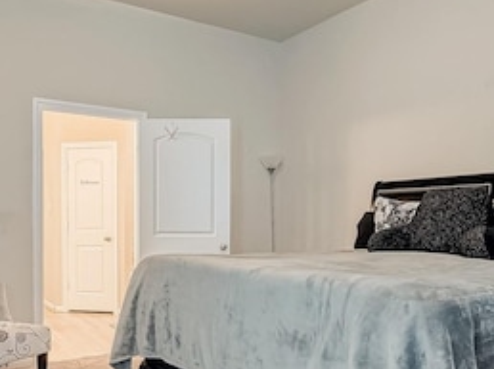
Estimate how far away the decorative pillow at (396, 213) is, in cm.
353.7
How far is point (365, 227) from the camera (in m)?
3.859
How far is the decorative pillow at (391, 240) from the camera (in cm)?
320.3
